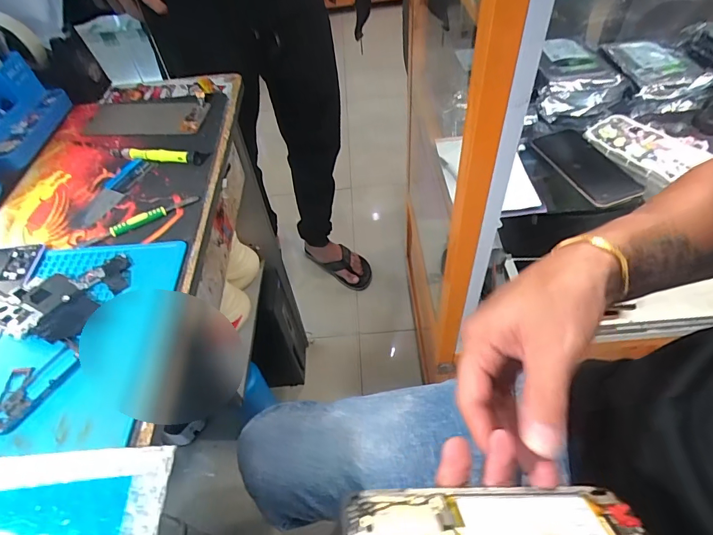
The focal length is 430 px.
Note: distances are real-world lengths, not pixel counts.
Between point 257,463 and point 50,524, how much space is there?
238 mm

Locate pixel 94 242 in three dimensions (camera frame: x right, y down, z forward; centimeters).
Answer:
(-25.1, -2.4, 40.8)

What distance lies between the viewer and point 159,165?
472 mm

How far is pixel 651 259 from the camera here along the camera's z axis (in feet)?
0.932

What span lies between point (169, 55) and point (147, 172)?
40.4cm

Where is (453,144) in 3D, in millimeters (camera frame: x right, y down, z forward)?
(143, -182, 629)

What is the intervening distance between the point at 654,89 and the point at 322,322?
0.849m

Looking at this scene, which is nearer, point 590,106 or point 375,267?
point 590,106

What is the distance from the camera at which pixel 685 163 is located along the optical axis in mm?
574

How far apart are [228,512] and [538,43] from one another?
3.148 ft

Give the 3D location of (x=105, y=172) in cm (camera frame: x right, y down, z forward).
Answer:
(-28.1, -10.6, 47.7)

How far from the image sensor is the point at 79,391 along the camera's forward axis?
1.025ft

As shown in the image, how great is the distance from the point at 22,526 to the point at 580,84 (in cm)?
79.7

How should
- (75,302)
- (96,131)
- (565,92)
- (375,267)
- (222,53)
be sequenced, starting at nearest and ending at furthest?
(75,302) < (96,131) < (565,92) < (222,53) < (375,267)

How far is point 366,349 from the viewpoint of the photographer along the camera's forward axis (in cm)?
112.3

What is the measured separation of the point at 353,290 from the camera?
1215mm

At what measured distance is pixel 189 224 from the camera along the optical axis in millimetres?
417

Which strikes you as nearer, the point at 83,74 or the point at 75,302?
the point at 75,302

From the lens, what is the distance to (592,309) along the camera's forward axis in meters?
0.239

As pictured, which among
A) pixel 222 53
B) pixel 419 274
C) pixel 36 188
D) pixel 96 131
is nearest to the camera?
pixel 36 188

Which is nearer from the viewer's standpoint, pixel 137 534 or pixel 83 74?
pixel 137 534

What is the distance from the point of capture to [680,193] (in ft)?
1.067

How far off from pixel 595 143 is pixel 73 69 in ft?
2.390
